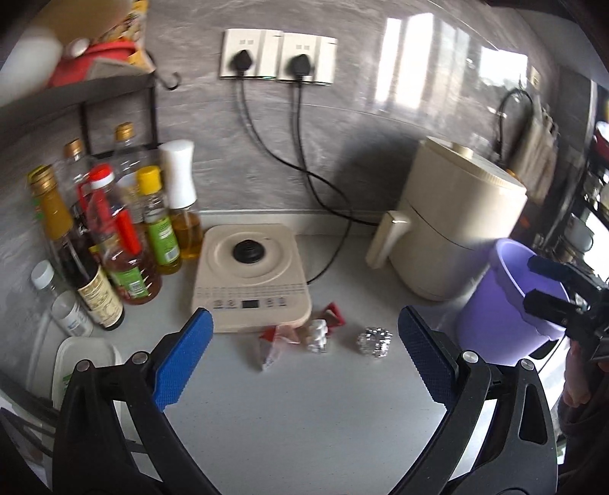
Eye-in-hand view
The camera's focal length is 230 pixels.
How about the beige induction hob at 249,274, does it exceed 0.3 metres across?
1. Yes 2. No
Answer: 2
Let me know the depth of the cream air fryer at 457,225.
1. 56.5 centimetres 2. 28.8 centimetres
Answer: 2
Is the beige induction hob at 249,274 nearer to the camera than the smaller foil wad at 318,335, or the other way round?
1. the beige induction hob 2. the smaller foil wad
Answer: 2
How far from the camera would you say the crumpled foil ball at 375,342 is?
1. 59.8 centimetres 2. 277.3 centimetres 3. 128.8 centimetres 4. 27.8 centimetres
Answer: 4
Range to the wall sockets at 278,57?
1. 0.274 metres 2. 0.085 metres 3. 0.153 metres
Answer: 1
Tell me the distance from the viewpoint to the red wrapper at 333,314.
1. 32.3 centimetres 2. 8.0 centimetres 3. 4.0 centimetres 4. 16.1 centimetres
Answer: 1
